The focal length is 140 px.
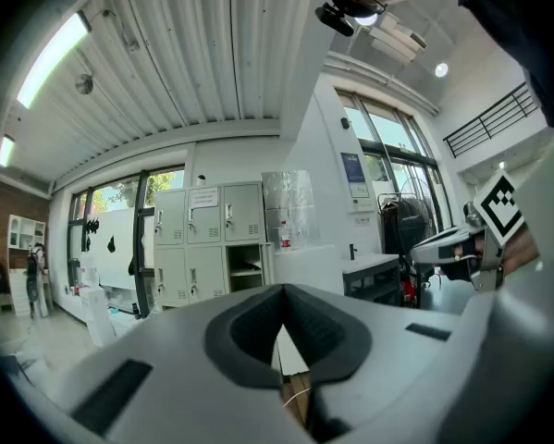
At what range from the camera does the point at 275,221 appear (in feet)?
3.547

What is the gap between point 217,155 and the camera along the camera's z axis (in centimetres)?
151.9

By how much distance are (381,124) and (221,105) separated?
349.4 cm

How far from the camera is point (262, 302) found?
0.276ft

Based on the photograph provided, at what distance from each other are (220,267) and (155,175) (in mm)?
1981

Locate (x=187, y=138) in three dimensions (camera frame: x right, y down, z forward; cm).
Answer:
(-113.6, -104.2, 142.1)

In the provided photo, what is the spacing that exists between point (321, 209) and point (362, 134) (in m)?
2.104

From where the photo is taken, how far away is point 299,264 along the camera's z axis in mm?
914

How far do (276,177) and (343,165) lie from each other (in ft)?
3.593

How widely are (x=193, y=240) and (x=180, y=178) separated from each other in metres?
1.380

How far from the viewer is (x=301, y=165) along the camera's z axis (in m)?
1.597

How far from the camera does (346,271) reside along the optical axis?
1.004 m

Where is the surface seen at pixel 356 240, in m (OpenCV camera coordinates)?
(0.946, 0.232, 1.519)

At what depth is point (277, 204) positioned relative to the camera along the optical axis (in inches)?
43.51

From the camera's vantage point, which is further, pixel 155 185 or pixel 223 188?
pixel 155 185

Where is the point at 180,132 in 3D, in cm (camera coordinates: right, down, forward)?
(-124.7, -113.7, 140.3)

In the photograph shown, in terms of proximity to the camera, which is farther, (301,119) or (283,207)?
(301,119)

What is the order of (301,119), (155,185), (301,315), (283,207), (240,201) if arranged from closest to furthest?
(301,315) < (240,201) < (283,207) < (301,119) < (155,185)

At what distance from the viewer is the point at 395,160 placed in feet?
7.373

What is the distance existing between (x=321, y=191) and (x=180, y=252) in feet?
4.938

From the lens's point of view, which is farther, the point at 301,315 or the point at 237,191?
the point at 237,191

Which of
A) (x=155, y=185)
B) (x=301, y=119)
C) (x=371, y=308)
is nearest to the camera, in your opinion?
(x=371, y=308)

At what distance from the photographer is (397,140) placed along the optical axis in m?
2.380
